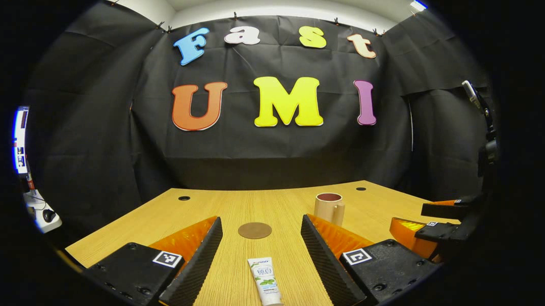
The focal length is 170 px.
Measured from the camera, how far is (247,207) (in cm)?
53.1

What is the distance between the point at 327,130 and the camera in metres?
0.76

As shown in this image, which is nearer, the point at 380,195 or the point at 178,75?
the point at 380,195

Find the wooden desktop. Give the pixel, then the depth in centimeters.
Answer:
(224, 209), 50.1 centimeters

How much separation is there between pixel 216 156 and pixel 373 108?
876 millimetres

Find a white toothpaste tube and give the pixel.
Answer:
(264, 282)

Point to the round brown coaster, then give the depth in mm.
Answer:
[254, 230], 379 mm

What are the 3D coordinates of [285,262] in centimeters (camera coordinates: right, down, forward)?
(2.9, 24.2, 25.0)

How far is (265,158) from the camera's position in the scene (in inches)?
28.91

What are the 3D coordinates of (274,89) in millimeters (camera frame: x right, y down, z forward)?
(13, -340, 722)

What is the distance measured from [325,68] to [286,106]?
1.143 feet

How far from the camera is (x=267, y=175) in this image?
0.74m

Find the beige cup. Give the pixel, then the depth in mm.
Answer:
(329, 208), 355 mm

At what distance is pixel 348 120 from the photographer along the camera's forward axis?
2.458 feet

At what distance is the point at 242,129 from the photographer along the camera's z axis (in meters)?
0.72

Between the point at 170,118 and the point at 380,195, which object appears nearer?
the point at 380,195

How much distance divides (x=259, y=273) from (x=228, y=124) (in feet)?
2.15

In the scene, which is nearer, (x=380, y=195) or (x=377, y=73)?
(x=380, y=195)

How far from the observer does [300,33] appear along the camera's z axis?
71.3cm

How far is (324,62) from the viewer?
0.74 metres

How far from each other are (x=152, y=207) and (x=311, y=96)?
0.87m
